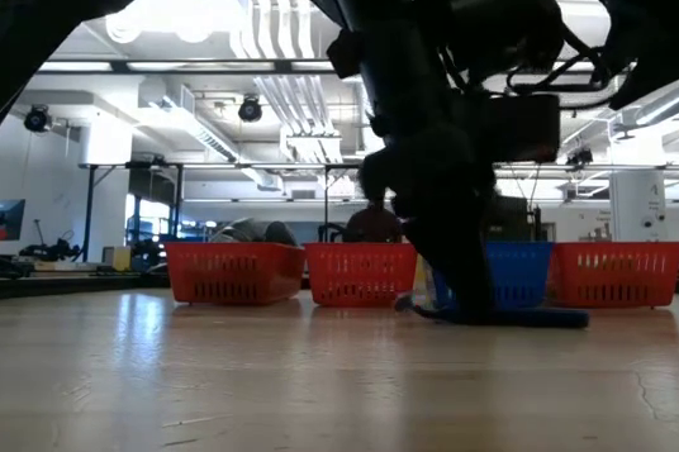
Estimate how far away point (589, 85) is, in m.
0.424
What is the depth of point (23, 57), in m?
0.368
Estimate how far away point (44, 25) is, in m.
0.363
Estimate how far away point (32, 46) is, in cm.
36.7
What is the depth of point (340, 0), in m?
0.303
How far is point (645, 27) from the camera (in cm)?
37.6
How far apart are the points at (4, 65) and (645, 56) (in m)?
0.628
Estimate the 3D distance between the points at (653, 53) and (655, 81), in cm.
3.6
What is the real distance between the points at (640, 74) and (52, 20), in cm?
57.9
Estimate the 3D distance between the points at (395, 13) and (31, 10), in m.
0.307
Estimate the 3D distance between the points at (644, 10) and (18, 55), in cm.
55.5
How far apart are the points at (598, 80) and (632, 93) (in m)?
0.063
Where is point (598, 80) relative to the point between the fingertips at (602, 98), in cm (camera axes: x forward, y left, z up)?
-2.7, 1.9, 1.0
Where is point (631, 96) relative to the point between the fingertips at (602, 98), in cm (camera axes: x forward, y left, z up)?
0.5, -3.4, 0.3
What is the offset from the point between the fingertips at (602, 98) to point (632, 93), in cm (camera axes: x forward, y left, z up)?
0.5, -3.6, 0.7
